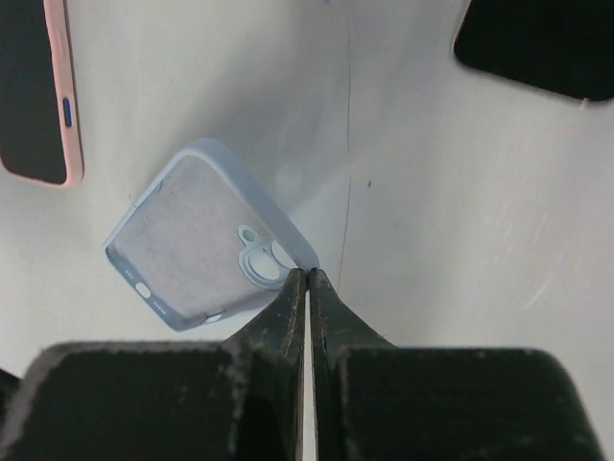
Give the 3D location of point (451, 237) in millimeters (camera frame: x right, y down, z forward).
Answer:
(74, 5, 199)

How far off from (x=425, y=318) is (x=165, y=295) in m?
0.151

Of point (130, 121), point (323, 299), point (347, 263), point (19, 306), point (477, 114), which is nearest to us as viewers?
point (323, 299)

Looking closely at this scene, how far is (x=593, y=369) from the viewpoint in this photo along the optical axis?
0.632ft

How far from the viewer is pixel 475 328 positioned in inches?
8.18

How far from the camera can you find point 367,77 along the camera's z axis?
0.191 meters

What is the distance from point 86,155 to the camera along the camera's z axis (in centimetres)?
27.0

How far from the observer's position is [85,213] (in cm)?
28.7

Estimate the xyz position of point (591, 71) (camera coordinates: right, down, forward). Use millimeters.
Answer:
(114, -63, 155)

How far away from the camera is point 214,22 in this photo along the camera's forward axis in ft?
0.691

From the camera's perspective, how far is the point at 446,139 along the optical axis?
18.6 cm

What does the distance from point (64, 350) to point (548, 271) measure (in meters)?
0.206

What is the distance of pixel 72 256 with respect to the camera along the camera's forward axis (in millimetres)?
305

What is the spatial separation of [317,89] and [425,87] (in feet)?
0.181

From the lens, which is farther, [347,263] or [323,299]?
[347,263]

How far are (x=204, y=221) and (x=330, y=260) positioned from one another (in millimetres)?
77

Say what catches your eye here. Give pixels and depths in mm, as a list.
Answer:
- phone case [197,235]: 195 mm

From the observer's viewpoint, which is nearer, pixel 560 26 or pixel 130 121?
pixel 560 26
